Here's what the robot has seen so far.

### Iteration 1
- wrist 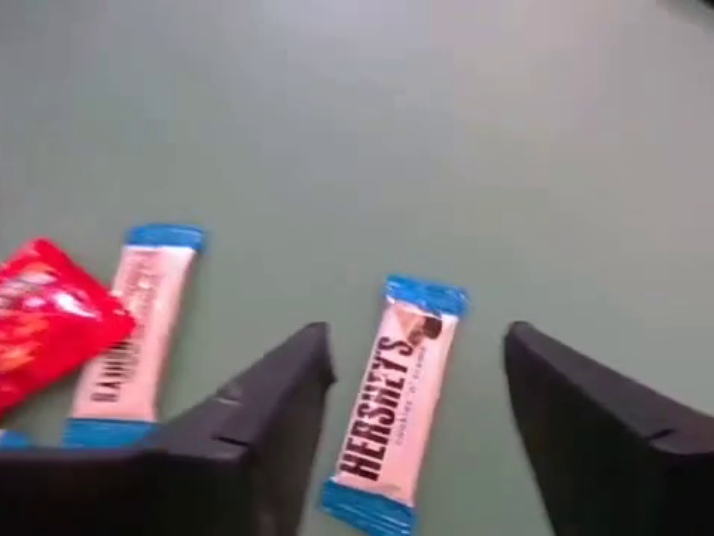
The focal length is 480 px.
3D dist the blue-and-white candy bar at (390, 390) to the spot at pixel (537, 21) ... 23.3 cm
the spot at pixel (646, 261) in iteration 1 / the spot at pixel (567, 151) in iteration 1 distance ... 6.6 cm

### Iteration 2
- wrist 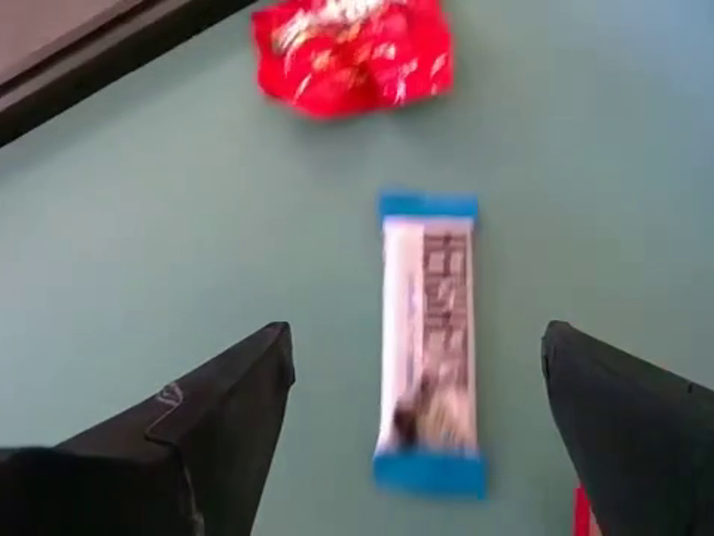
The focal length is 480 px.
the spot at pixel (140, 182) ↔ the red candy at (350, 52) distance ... 10.2 cm
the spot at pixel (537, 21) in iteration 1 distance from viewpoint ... 27.8 cm
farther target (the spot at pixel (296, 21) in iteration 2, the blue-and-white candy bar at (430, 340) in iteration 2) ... the spot at pixel (296, 21) in iteration 2
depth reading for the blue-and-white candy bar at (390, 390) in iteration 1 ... 18.3 cm
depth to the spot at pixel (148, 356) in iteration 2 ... 18.6 cm
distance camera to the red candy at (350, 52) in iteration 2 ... 18.1 cm
